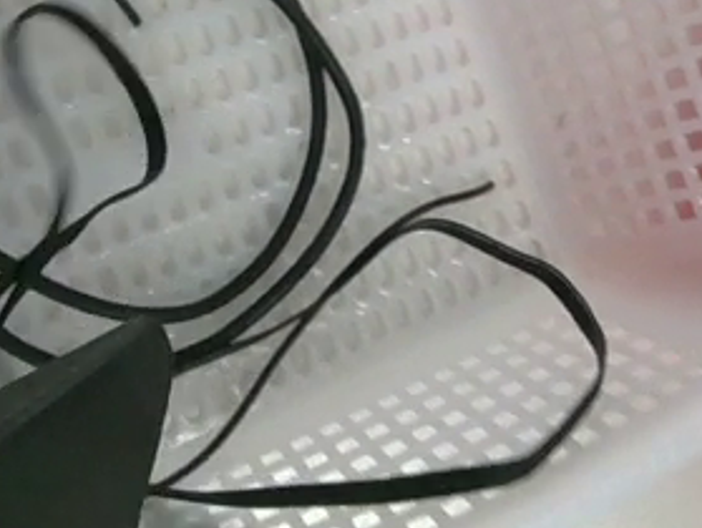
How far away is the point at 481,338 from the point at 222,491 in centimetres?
10.9

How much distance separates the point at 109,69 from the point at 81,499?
0.228 meters

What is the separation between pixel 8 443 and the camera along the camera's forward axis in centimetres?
10.2

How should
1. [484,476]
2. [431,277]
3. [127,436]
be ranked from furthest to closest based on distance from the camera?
[431,277] → [484,476] → [127,436]

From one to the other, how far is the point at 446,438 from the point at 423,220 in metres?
0.085

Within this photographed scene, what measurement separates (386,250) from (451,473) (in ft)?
0.340

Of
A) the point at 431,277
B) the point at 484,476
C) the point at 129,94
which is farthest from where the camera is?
the point at 431,277

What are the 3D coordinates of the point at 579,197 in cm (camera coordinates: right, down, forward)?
(8.1, -2.3, 35.0)

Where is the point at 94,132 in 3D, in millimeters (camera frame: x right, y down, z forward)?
(-84, -42, 322)

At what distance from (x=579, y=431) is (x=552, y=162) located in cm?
12.1

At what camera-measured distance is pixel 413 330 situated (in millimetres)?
347

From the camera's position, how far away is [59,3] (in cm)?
31.9

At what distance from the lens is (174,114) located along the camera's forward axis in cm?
32.8

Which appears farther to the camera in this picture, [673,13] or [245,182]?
[245,182]

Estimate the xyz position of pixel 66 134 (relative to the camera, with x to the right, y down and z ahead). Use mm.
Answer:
(-92, -41, 319)

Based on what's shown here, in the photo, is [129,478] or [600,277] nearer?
[129,478]

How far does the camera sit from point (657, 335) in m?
0.301

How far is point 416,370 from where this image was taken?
13.30 inches

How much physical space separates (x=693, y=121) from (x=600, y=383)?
89 mm

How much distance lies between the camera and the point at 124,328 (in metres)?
0.141

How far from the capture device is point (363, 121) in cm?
33.6

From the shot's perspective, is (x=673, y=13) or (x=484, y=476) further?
(x=673, y=13)

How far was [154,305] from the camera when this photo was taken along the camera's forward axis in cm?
32.3
